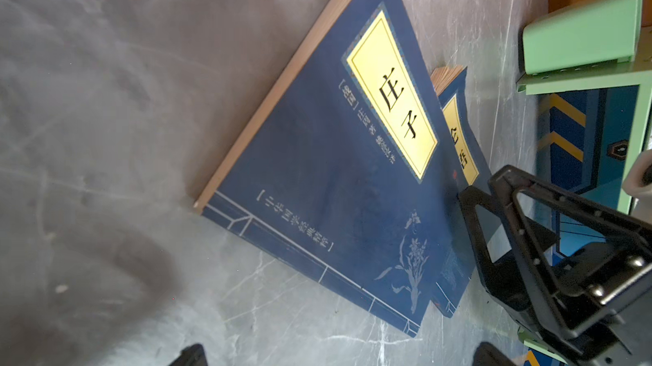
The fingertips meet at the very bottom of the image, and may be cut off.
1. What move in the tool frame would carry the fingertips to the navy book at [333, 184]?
0.2 cm left; 3.3 cm up; 6.7 cm forward.
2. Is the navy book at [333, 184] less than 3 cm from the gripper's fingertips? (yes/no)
No.
